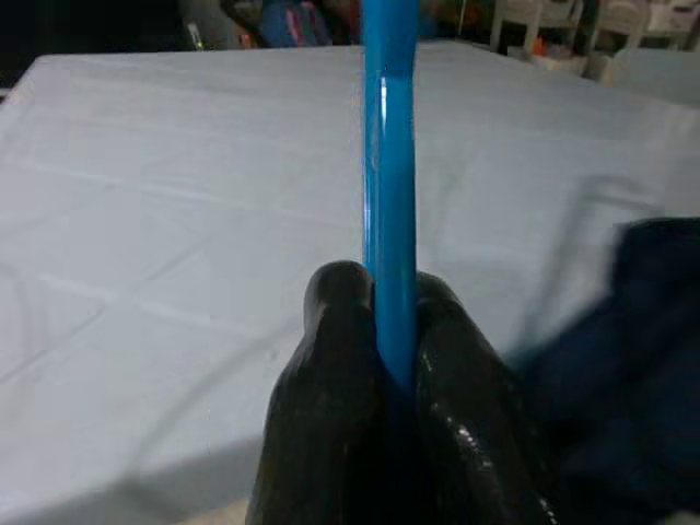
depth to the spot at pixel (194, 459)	16.9 centimeters
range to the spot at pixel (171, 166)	36.4 centimeters
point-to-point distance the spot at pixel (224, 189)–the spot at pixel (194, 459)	21.0 centimeters
